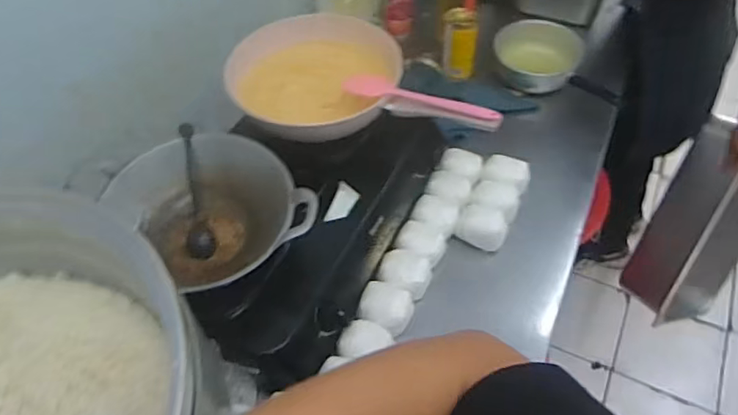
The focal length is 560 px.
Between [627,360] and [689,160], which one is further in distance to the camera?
[627,360]

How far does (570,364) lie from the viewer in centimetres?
174.3

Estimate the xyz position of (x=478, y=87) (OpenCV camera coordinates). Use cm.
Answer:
(24.3, -26.6, 123.3)

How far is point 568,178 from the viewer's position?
1.078 meters

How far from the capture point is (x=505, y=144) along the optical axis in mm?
1146

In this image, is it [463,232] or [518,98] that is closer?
[463,232]

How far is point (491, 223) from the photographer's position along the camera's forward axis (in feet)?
3.239

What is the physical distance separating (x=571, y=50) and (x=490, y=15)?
0.301 meters

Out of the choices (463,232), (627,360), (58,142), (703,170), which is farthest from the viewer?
(627,360)

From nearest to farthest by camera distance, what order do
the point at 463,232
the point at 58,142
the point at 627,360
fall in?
1. the point at 463,232
2. the point at 58,142
3. the point at 627,360

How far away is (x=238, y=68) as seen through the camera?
3.190 ft

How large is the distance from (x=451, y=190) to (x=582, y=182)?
26.2cm

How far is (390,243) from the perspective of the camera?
954 millimetres

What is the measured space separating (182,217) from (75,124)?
46.8 centimetres

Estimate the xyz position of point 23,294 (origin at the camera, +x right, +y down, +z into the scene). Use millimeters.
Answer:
(-392, 99, 632)

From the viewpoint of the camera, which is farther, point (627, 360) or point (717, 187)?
point (627, 360)

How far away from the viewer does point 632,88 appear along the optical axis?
1366 mm

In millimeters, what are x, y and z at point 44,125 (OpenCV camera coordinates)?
(-638, -161, 1094)

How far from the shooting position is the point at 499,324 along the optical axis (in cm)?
101.7

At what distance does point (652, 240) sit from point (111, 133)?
1.288m

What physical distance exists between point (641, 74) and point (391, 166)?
0.749 m

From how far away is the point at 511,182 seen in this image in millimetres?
1033

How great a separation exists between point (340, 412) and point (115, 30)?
98.6cm
